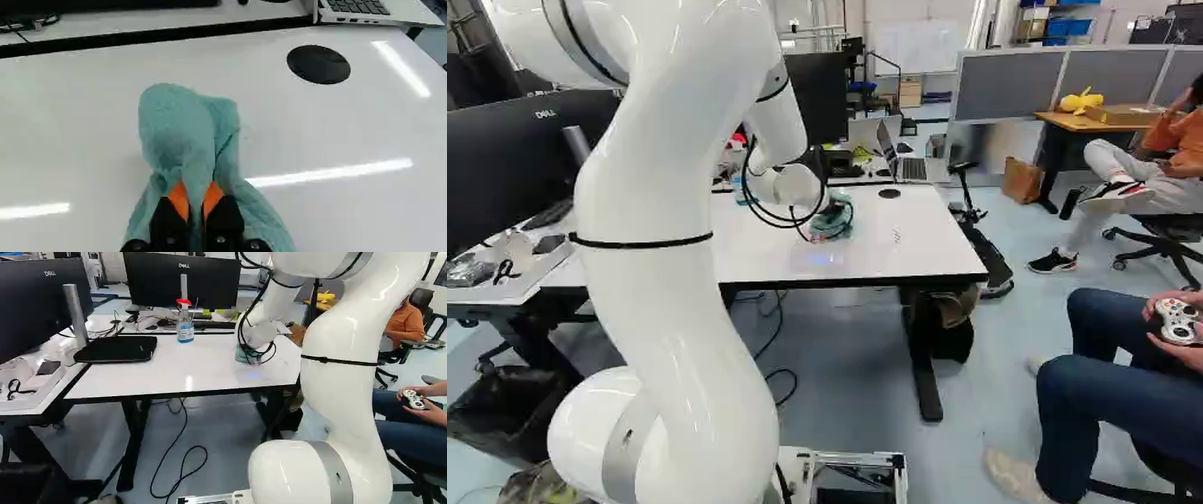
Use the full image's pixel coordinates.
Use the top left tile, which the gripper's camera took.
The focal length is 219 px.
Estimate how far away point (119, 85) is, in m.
0.299
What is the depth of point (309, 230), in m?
0.196
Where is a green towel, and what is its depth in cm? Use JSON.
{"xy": [190, 122], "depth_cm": 15.8}
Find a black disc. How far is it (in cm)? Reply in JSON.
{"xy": [318, 64], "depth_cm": 31.9}
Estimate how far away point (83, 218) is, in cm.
20.3
